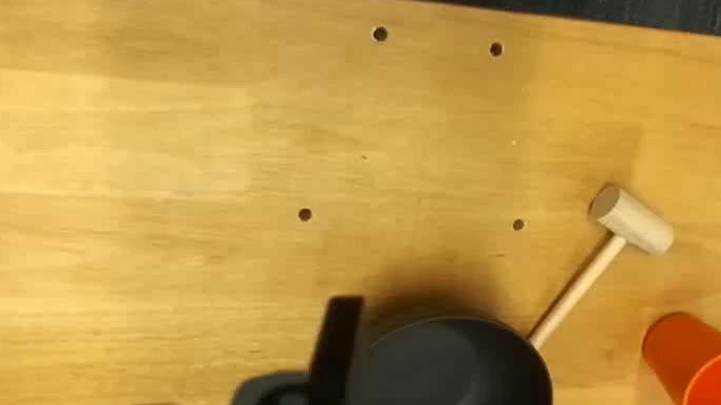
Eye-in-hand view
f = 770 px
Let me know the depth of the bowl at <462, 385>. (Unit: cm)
60.7 cm
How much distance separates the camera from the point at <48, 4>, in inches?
19.1 in
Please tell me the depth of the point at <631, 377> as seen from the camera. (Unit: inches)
24.9 in
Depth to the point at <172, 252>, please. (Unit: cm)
54.4 cm
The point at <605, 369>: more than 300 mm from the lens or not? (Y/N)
Y
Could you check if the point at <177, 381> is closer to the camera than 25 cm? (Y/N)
N
